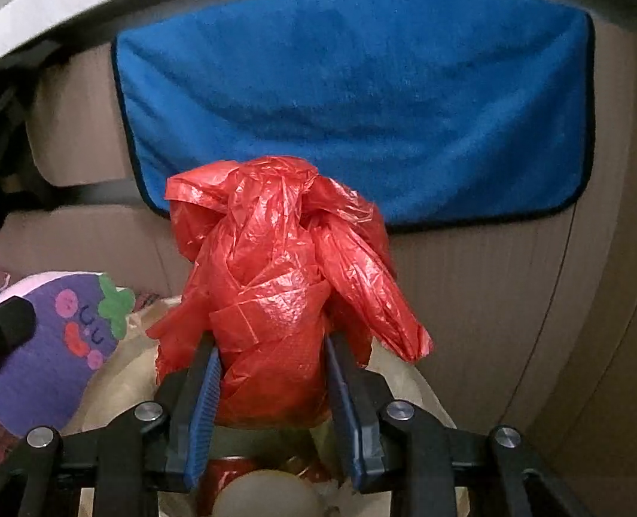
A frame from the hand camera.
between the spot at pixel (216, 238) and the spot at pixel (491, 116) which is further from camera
spot at pixel (491, 116)
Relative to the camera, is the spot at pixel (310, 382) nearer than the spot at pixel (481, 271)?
yes
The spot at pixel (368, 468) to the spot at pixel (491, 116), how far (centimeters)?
21.8
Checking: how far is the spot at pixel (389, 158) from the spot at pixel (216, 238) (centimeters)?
15.4
